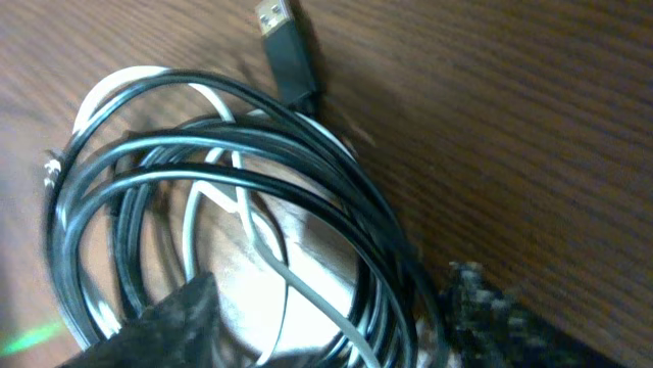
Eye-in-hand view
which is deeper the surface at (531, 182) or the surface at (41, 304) The surface at (41, 304).
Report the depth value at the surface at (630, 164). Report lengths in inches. 3.4 inches.
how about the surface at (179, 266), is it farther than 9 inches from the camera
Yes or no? No.
